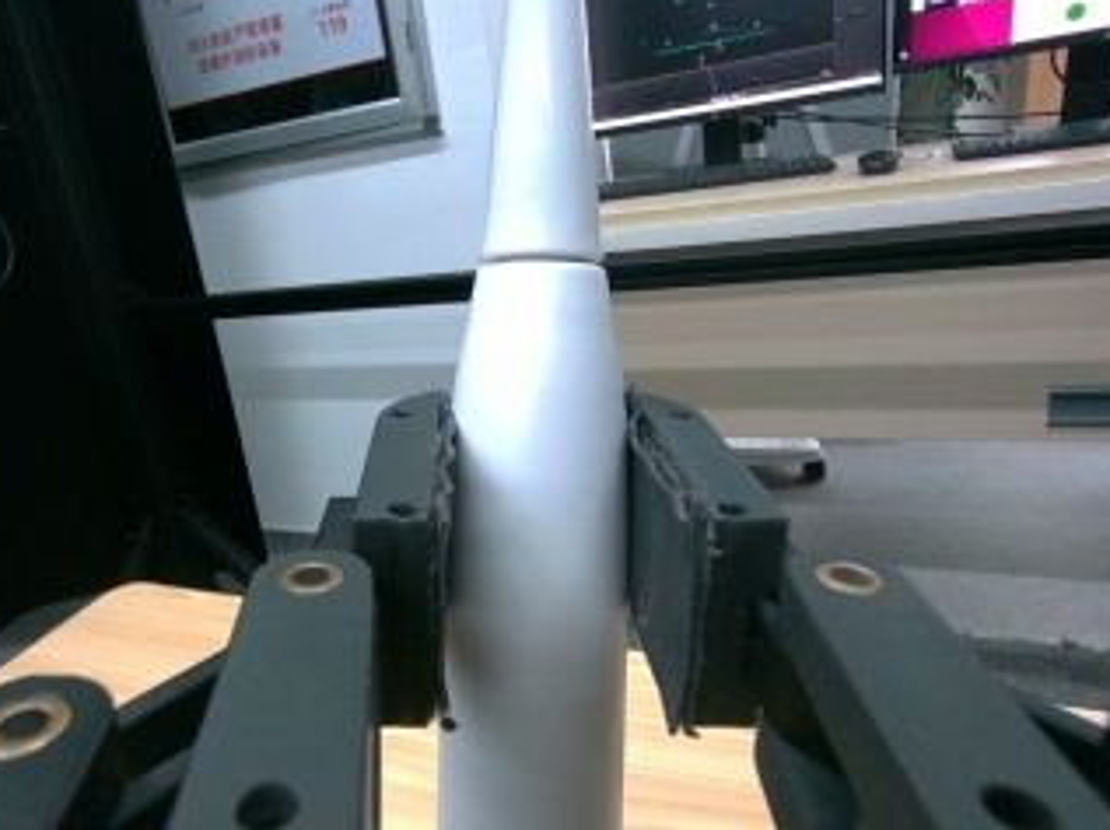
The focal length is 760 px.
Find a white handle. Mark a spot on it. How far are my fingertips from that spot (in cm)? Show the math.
Where the fingertips would meet: at (527, 453), depth ≈ 11.2 cm
White handle: at (537, 513), depth ≈ 9.5 cm
Forward = object depth - fingertip depth = 9.5 - 11.2 = -1.7 cm
Right of the fingertips ≈ 0.0 cm
Down from the fingertips ≈ 0.6 cm
Straight-line distance = sqrt(forward^2 + right^2 + down^2) = sqrt((-1.7)^2 + 0.0^2 + 0.6^2) = 1.8 cm
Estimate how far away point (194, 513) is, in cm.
151.0
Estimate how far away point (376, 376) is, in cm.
154.1
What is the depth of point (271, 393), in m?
1.653
